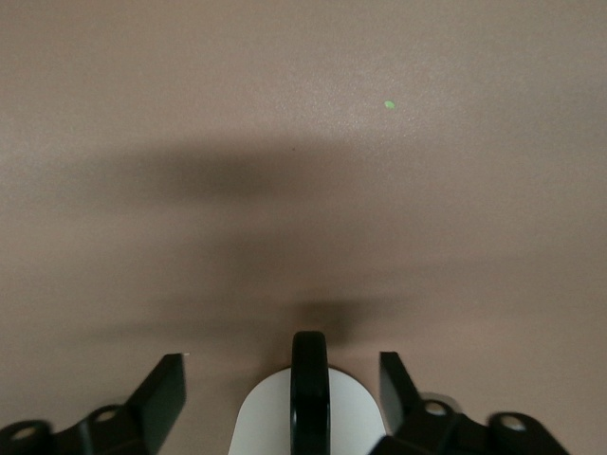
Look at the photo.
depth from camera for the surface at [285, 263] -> About 20.6 cm
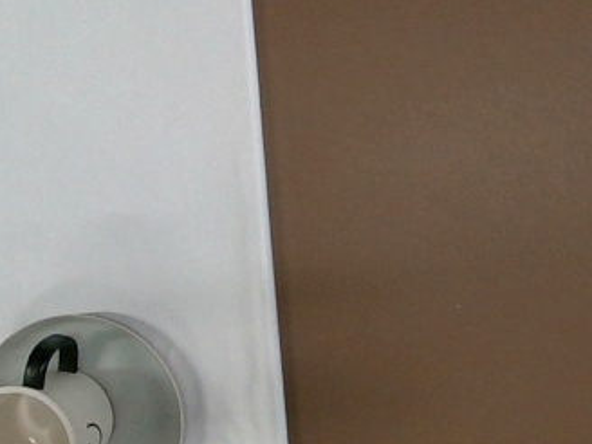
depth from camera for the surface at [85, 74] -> About 63.2 cm
